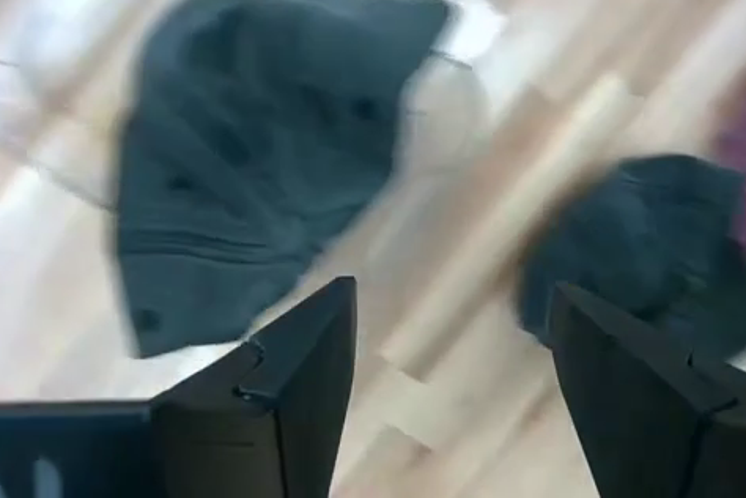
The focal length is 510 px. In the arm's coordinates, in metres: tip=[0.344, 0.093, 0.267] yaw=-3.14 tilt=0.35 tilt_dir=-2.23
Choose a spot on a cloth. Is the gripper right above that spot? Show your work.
Cloth: pixel (251, 197)
Spot straight below the gripper: (355, 218)
Gap right in the picture ≈ -0.057 m
Gap up in the picture ≈ 0.020 m
Picture right, in the arm's axes = (cos(yaw), sin(yaw)) = (cos(-3.14), sin(-3.14)) = (-1.000, -0.002)
Picture up, in the arm's axes = (-sin(yaw), cos(yaw)) = (0.002, -1.000)
Move = gap right × picture right + gap up × picture up = -0.057 × (-1.000, -0.002) + 0.020 × (0.002, -1.000) = (0.057, -0.020) m
Target = tip + move = (0.344, 0.093) + (0.057, -0.020) = (0.401, 0.073) m
Distance to move = √(0.057² + (-0.020)²) = 0.060 m
Lined up (within 0.02 m)? 0.060 ≥ 0.02, so no
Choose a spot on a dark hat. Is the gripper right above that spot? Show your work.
Dark hat: pixel (639, 245)
Spot straight below the gripper: (355, 218)
Gap right in the picture ≈ 0.212 m
Gap up in the picture ≈ -0.021 m
Picture right, in the arm's axes = (cos(yaw), sin(yaw)) = (cos(-3.14), sin(-3.14)) = (-1.000, -0.002)
Picture up, in the arm's axes = (-sin(yaw), cos(yaw)) = (0.002, -1.000)
Move = gap right × picture right + gap up × picture up = 0.212 × (-1.000, -0.002) + (-0.021) × (0.002, -1.000) = (-0.212, 0.021) m
Target = tip + move = (0.344, 0.093) + (-0.212, 0.021) = (0.132, 0.114) m
Distance to move = √((-0.212)² + 0.021²) = 0.213 m
Lined up (within 0.02 m)? 0.213 ≥ 0.02, so no
